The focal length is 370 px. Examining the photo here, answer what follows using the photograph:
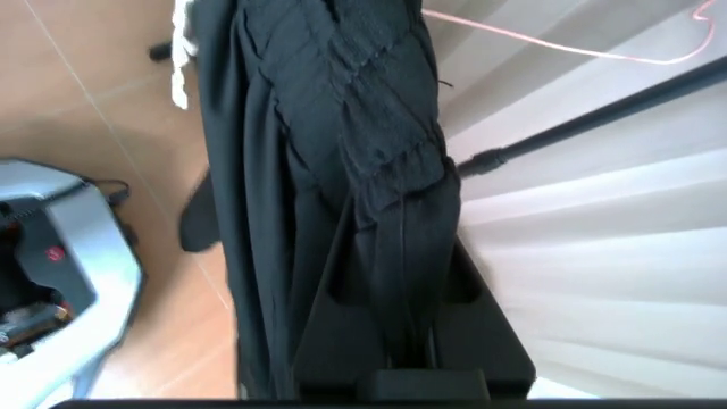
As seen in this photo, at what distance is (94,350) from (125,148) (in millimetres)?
566

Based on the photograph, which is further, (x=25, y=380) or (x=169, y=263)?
(x=169, y=263)

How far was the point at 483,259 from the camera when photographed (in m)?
1.385

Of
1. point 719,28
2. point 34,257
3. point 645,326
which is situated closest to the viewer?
point 719,28

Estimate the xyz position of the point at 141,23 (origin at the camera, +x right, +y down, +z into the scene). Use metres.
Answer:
(-0.692, -0.566, 1.129)

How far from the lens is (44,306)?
0.807 m

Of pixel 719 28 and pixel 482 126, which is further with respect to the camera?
pixel 482 126

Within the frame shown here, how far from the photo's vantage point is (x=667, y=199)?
0.752m

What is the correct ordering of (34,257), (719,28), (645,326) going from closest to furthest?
(719,28), (34,257), (645,326)

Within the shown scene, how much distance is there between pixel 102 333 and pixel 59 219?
264 millimetres

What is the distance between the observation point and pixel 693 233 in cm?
74.6

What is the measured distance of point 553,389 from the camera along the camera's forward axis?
1340 millimetres

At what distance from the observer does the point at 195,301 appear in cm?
107.7

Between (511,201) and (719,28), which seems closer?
(719,28)

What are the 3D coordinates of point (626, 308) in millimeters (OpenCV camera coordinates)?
(725, 288, 987)

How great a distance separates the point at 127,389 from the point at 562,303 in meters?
1.324

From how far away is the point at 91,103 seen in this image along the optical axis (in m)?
1.025

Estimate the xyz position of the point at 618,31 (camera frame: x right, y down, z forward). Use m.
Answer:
(0.477, -0.320, 0.669)

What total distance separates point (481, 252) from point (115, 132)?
1274 mm

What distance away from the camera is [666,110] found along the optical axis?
674 mm

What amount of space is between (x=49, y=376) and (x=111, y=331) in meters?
0.130

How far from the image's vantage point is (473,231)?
1.344 metres

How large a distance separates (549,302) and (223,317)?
3.499ft
